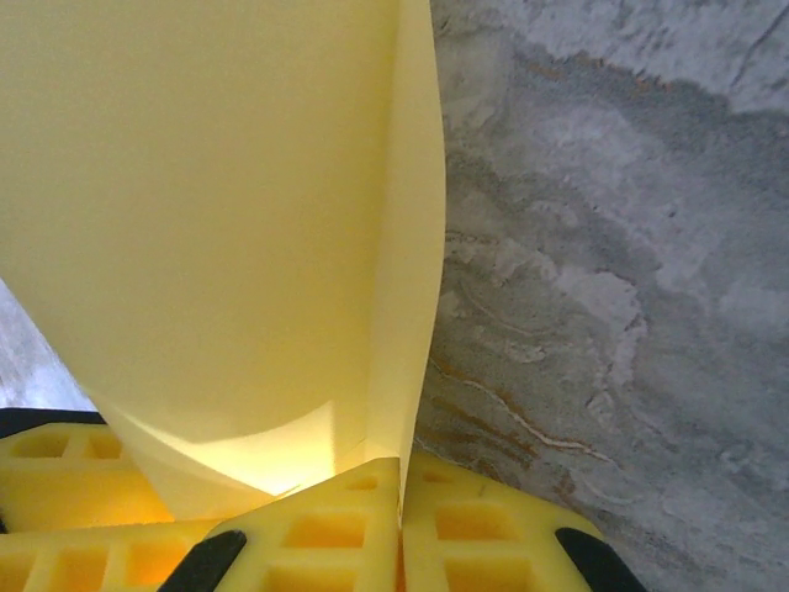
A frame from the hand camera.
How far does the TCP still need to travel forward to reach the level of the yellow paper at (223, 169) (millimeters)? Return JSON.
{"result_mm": 24}
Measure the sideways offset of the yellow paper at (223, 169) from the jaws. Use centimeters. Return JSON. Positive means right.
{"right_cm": -3.4}
